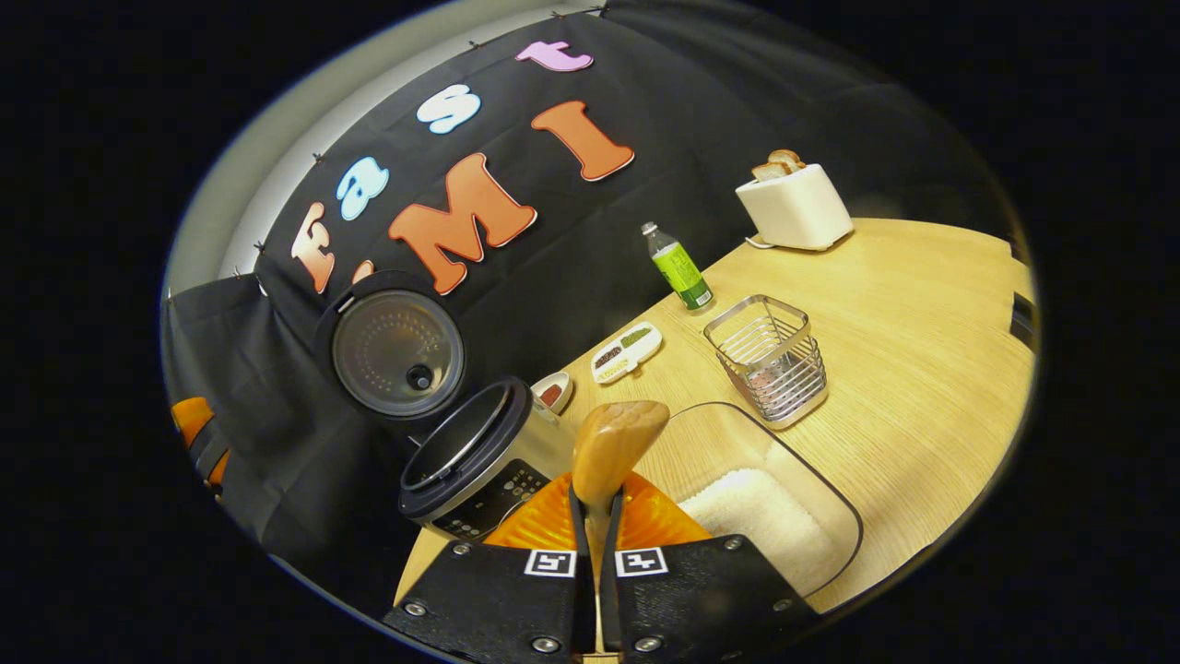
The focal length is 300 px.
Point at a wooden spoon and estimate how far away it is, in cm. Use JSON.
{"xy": [613, 445], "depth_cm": 9.7}
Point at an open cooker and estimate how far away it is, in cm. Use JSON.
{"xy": [479, 460], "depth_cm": 20.4}
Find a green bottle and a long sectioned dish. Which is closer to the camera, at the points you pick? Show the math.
Green bottle: pixel (678, 267), depth ≈ 50.4 cm
Long sectioned dish: pixel (627, 350), depth ≈ 59.2 cm
Comparison: 50.4 < 59.2
Closer: green bottle
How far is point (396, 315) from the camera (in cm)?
33.7
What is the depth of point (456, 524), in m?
0.18
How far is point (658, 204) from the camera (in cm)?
65.4
